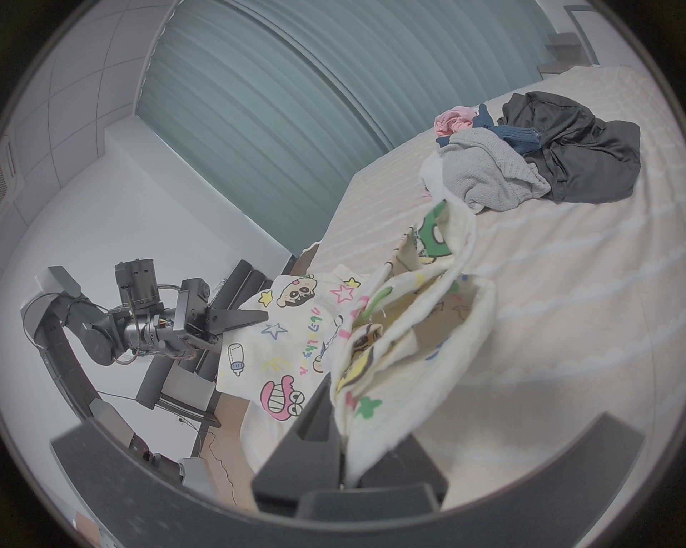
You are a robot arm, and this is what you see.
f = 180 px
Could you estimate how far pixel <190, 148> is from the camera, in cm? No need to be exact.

134 cm.

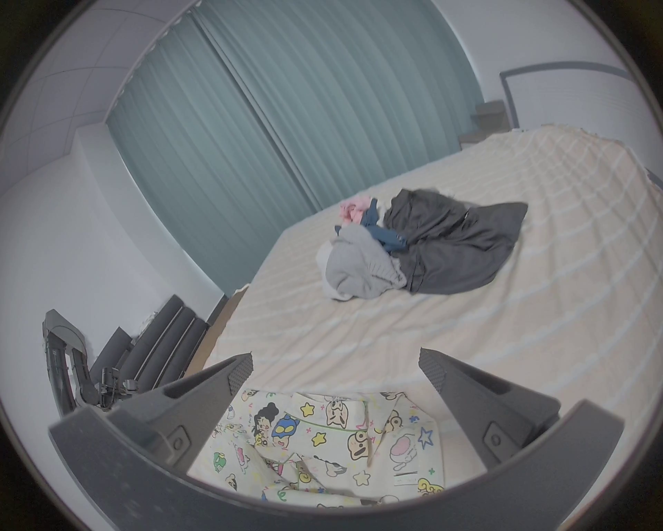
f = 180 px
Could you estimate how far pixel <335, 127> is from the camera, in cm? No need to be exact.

113 cm.

